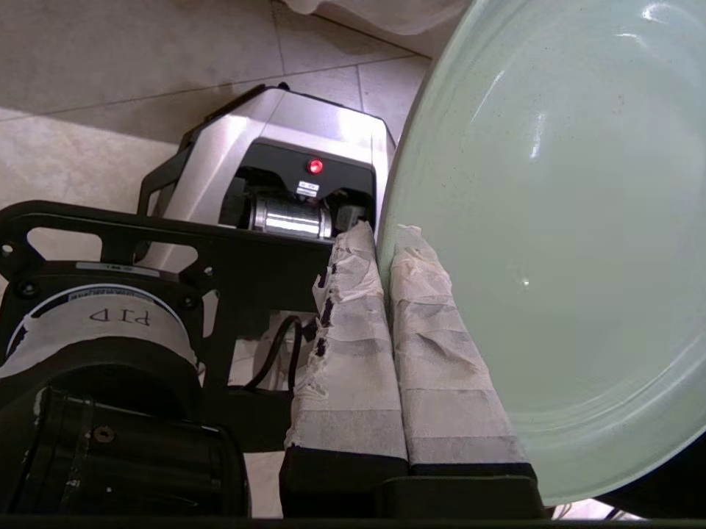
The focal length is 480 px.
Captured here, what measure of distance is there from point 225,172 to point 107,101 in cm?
35.2

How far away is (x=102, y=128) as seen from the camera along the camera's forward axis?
3.178ft

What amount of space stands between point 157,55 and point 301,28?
0.311m

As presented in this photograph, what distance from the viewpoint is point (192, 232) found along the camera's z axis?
0.285 m

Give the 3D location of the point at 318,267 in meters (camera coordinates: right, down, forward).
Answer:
(-0.023, 0.002, 0.315)

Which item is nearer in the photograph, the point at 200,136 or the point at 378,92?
the point at 200,136

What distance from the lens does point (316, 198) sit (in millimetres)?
963

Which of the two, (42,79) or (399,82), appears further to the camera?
(399,82)

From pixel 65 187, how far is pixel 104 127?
0.151 m

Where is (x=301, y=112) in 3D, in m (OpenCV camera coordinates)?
(-0.096, -0.281, 0.880)

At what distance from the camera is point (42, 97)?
2.992 feet

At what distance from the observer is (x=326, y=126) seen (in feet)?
2.963

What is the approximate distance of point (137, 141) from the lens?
39.33 inches

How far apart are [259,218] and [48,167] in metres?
0.456

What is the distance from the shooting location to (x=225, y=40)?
3.278 feet

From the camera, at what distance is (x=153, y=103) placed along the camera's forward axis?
38.93 inches

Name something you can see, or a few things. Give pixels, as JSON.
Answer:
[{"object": "pale mint-green plate", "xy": [604, 220]}]
